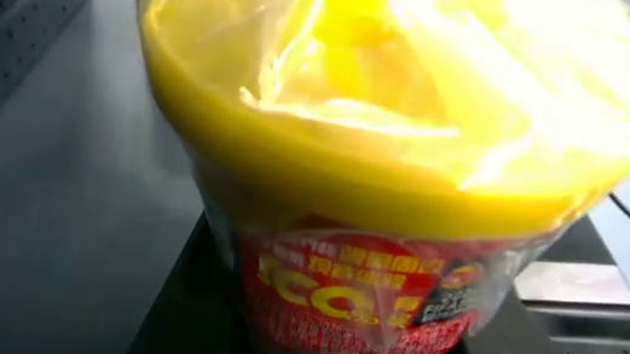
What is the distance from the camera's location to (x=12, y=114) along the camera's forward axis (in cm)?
32.9

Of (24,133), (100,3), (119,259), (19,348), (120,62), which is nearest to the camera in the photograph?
(19,348)

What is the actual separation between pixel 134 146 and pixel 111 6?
263 mm

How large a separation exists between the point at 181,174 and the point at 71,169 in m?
0.084

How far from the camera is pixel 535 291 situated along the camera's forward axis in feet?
1.452

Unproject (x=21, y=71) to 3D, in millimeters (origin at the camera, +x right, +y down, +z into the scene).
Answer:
(-276, -99, 358)

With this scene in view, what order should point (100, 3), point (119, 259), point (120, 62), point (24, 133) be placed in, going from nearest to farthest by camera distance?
point (119, 259) → point (24, 133) → point (120, 62) → point (100, 3)

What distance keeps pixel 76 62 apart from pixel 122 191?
0.195m

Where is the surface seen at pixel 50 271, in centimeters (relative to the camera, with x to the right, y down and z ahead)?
(-16.5, 5.9, 23.5)

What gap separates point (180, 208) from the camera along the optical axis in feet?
0.923

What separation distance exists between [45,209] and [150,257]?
0.088 metres

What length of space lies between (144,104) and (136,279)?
0.183 metres

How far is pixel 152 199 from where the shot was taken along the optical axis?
0.283m

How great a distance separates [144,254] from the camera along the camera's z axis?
252 mm

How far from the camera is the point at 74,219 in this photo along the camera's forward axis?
0.864 feet

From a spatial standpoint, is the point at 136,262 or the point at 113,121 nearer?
the point at 136,262

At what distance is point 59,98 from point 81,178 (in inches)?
4.42

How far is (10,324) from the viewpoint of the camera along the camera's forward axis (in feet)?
0.686

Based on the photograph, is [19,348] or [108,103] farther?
[108,103]

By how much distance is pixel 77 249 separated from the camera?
24.7 cm

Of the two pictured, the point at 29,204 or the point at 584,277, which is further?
the point at 584,277

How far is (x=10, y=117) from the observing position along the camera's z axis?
32.6 centimetres

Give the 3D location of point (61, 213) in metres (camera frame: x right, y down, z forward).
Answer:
(-0.177, 0.025, 0.265)
